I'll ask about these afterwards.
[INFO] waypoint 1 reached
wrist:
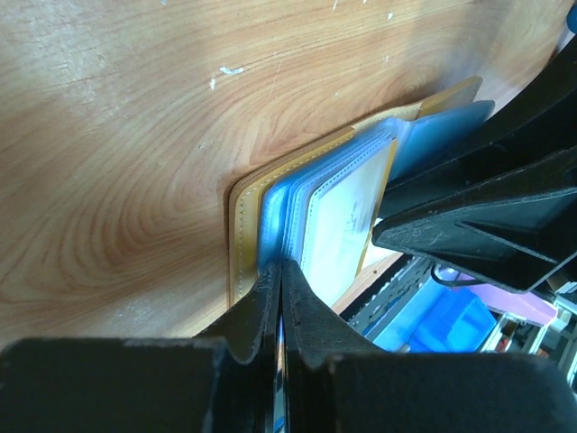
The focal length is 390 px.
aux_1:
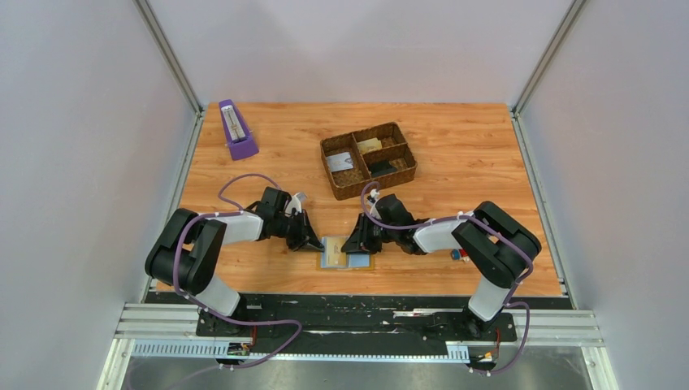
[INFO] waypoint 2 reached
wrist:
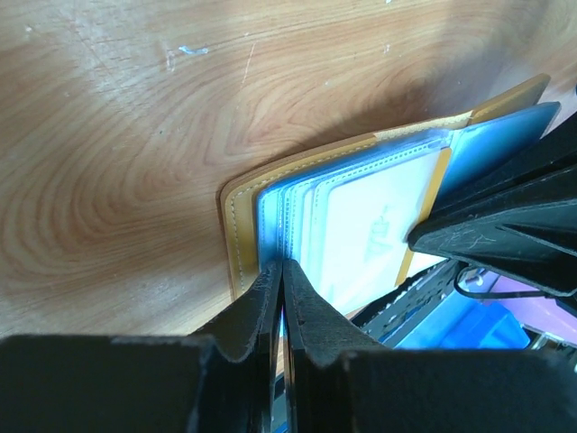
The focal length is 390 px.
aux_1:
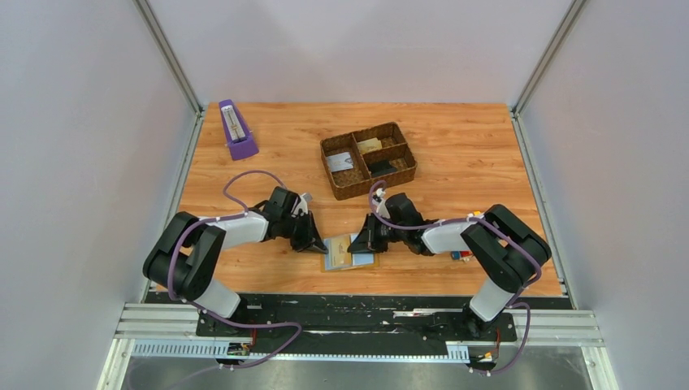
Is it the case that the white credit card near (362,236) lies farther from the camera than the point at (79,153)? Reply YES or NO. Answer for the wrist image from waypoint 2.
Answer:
YES
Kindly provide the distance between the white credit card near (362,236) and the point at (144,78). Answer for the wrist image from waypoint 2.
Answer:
Approximately 10.2 cm
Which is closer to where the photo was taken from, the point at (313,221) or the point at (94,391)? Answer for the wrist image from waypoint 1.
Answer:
The point at (94,391)
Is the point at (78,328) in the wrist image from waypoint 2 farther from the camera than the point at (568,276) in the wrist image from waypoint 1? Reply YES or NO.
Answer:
NO
